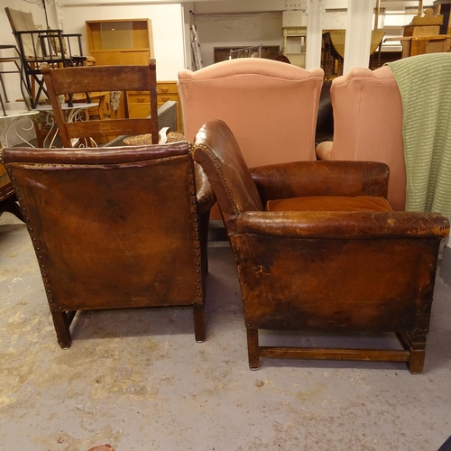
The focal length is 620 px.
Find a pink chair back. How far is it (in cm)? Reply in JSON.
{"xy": [256, 106], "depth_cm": 283.8}
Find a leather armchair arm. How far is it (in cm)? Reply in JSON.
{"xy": [344, 224], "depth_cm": 204.3}
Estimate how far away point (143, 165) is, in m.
2.13
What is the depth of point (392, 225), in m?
2.03
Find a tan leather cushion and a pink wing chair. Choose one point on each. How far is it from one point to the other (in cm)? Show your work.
Tan leather cushion: at (329, 204), depth: about 250.2 cm
Pink wing chair: at (369, 125), depth: about 273.1 cm
Difference in the image plane: about 41.1 cm
Depth difference = 273.1 - 250.2 = 22.9 cm
Distance = sqrt(difference in the image plane^2 + depth difference^2) = sqrt(41.1^2 + 22.9^2) = 47.0 cm
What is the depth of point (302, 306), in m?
2.18
